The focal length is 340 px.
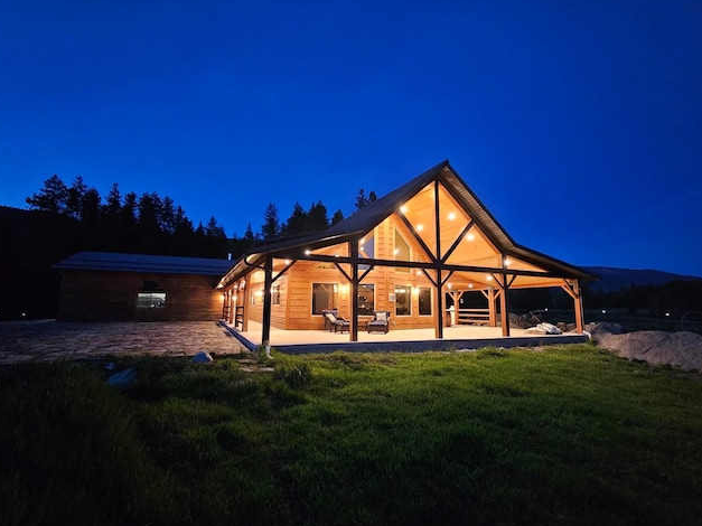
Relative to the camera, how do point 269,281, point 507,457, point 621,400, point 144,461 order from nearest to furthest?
point 144,461 < point 507,457 < point 621,400 < point 269,281

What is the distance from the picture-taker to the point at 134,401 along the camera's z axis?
13.7ft

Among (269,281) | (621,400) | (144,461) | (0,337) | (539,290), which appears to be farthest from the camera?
(539,290)

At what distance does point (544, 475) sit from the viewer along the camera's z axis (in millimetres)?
2877

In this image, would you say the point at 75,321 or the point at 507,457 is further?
the point at 75,321

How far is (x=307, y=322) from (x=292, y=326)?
2.07ft

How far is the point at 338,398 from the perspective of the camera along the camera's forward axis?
16.1 feet

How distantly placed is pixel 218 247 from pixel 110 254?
19219mm

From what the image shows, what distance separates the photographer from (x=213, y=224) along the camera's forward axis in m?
58.7

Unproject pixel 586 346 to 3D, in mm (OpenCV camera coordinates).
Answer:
(7808, 2776, 11211)

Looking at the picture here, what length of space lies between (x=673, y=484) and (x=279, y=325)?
46.3 feet

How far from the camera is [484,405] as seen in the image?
472cm

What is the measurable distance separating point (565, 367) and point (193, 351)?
9.04 m

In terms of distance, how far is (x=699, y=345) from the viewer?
8966mm

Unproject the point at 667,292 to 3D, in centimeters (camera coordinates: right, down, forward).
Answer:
(3790, 357, 4037)

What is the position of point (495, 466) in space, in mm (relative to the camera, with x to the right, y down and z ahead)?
(1296, 1825, 3030)

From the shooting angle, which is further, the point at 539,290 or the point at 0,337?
the point at 539,290

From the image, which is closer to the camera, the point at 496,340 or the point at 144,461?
the point at 144,461

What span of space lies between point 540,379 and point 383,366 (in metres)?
3.00

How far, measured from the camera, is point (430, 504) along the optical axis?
2.38 meters

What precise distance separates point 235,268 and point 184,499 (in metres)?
10.7

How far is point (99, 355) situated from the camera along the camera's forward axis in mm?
7634

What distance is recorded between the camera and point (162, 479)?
2404mm
